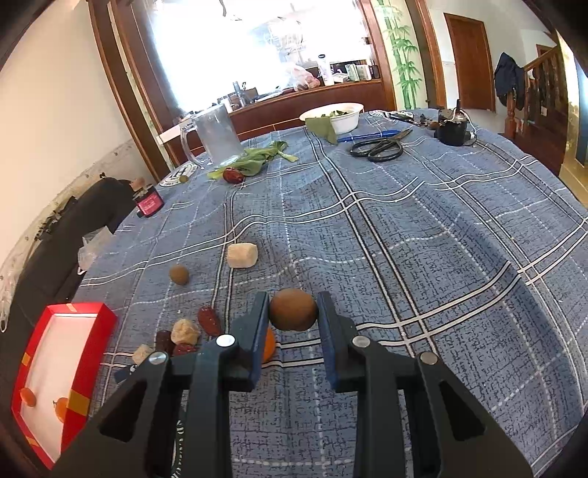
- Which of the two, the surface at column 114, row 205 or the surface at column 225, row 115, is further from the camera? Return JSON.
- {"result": "surface at column 114, row 205"}
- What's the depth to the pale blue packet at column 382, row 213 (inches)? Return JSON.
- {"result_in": null}
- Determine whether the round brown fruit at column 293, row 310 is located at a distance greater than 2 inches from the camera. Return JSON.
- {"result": true}
